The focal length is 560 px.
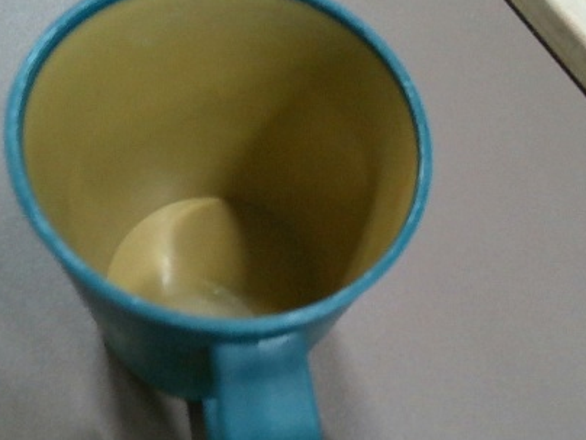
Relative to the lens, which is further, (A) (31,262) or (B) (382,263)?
(A) (31,262)

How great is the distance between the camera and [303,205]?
0.630 ft

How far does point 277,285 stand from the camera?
7.79 inches

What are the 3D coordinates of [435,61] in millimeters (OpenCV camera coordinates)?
(66, -72, 265)

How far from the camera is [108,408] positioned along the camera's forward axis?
172 millimetres

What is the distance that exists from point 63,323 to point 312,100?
10.8 cm

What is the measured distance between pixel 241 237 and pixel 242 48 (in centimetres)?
7.6

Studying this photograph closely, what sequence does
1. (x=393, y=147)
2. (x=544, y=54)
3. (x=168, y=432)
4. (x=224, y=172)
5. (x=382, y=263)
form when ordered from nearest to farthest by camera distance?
1. (x=382, y=263)
2. (x=393, y=147)
3. (x=168, y=432)
4. (x=224, y=172)
5. (x=544, y=54)

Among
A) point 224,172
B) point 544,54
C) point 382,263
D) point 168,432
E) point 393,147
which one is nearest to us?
point 382,263

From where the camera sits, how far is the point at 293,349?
0.331 feet

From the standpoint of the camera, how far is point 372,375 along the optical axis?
0.19 meters

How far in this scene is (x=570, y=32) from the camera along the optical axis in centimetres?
27.1

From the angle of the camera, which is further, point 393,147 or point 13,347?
point 13,347

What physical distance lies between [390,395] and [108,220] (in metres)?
0.11

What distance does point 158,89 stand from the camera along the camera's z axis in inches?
5.97

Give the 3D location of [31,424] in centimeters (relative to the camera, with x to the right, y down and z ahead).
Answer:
(-8.0, 6.2, 16.6)

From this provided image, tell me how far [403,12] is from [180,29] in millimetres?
169

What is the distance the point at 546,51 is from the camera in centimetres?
28.1

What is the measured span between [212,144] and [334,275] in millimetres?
57

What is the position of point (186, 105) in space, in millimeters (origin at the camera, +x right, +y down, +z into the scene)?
(-30, -32, 163)

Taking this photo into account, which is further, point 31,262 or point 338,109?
point 31,262

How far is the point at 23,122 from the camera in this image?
0.10 meters

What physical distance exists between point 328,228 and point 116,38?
8.6 centimetres
